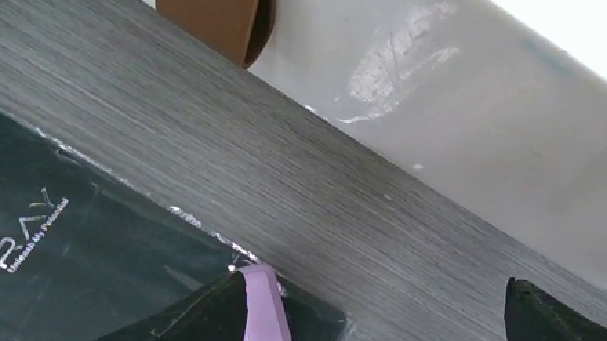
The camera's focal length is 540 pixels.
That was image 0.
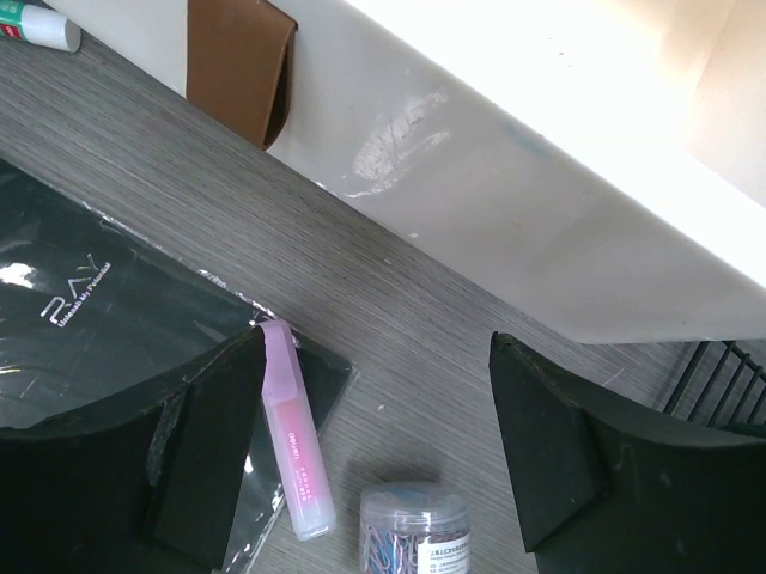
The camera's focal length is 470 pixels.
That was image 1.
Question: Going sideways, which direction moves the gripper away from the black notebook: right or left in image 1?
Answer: right

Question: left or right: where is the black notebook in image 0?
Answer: left

